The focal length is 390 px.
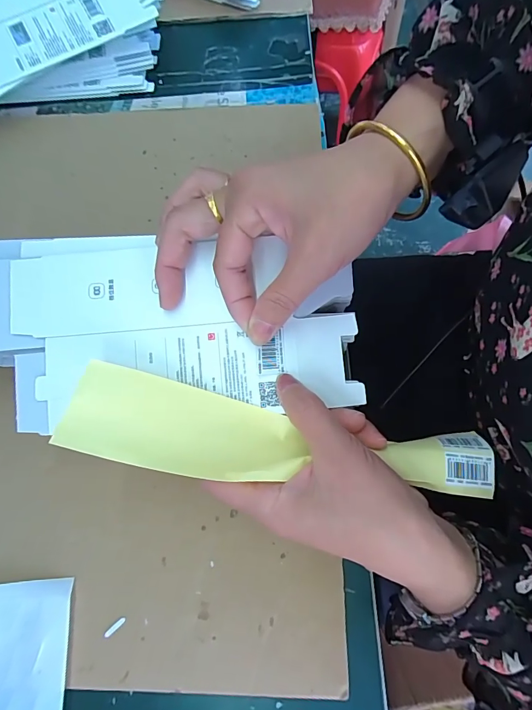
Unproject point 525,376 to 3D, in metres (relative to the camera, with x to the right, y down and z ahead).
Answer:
(0.131, 0.011, 0.195)

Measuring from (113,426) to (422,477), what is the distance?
18.6cm

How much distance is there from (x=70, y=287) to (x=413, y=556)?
26.1 centimetres

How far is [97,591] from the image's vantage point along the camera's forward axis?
10.31 inches

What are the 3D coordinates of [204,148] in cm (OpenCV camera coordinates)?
(-6.3, -21.4, 40.1)

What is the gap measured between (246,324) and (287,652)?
207 mm

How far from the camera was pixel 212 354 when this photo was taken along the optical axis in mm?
255

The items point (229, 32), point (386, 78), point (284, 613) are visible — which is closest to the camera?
point (386, 78)

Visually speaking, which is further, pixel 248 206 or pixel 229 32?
pixel 229 32

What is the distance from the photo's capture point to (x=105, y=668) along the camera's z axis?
0.245m

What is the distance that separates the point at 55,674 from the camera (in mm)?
239

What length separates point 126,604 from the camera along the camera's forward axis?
258 mm

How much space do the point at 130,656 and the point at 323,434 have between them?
0.635ft

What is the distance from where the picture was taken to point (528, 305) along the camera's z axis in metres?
0.197

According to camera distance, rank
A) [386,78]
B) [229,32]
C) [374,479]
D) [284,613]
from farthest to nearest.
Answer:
[229,32]
[284,613]
[386,78]
[374,479]

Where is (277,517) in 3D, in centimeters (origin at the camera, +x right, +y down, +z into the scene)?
(0.6, 9.0, 21.4)

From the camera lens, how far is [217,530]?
10.62 inches

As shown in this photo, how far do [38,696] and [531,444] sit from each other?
319 millimetres

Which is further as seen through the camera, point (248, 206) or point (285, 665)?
point (285, 665)

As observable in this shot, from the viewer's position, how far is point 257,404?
0.251m

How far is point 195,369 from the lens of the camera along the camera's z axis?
0.831ft

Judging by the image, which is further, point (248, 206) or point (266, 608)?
point (266, 608)

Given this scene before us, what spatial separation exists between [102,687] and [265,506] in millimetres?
162
